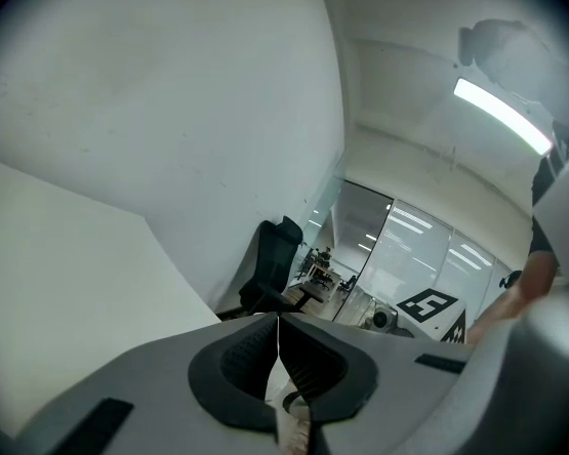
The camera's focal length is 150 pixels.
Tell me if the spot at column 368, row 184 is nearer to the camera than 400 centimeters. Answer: Yep
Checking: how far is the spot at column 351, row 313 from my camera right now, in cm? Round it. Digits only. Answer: 210
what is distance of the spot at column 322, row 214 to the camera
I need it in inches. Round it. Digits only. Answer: 90
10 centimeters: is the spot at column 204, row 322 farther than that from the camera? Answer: Yep
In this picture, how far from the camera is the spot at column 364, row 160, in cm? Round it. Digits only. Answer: 242
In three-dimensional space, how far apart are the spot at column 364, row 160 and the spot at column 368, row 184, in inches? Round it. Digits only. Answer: 18
